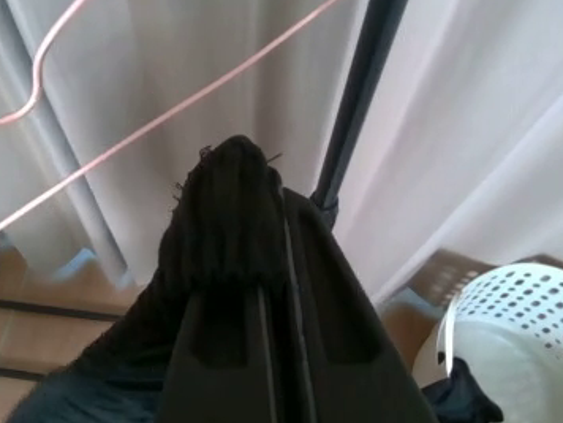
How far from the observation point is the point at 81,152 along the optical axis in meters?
0.759

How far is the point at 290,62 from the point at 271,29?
4.6 centimetres

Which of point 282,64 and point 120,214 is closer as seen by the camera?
point 282,64

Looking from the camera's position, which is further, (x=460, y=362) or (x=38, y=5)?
(x=460, y=362)

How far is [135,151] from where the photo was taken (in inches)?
32.20

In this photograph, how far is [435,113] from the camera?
727mm

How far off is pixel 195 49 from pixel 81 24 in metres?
0.138

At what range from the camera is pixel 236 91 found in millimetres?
710

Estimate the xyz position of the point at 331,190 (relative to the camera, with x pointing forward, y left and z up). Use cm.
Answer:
(45.1, -4.2, 1.7)

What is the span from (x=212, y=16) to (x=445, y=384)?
27.71 inches

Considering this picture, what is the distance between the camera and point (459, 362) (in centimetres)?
99.6

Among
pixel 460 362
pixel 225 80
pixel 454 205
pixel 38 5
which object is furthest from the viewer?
pixel 460 362

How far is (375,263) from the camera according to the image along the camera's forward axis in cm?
112.9

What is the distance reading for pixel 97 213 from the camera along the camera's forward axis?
3.158 feet

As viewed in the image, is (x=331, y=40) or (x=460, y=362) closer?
(x=331, y=40)

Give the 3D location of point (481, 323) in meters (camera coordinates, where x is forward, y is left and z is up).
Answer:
(1.288, -0.477, -0.271)

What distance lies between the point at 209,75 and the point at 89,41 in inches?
6.26

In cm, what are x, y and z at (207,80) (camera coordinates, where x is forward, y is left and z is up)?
(70.2, 10.0, 17.8)

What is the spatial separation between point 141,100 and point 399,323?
886 millimetres

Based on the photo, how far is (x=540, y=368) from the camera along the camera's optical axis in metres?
1.261

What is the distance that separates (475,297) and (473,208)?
372 mm

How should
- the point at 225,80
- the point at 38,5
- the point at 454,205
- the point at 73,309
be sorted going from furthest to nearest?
1. the point at 73,309
2. the point at 454,205
3. the point at 225,80
4. the point at 38,5

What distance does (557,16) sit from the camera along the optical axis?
534mm
